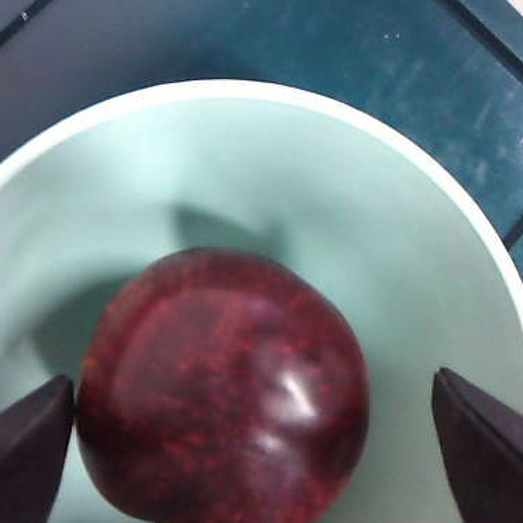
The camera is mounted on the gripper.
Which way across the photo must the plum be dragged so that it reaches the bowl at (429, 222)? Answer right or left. Right.
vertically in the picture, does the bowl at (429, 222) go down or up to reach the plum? Down.
